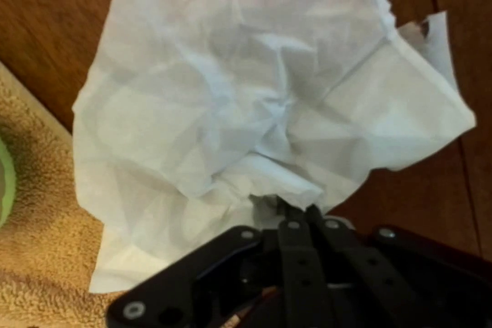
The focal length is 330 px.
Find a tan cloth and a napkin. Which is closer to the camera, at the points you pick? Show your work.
Tan cloth: at (49, 214), depth: about 15.9 cm
Napkin: at (215, 122), depth: about 13.1 cm
Comparison: 13.1 < 15.9
Closer: napkin
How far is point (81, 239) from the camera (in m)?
0.165
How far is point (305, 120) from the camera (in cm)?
13.5
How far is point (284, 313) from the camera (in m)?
0.077
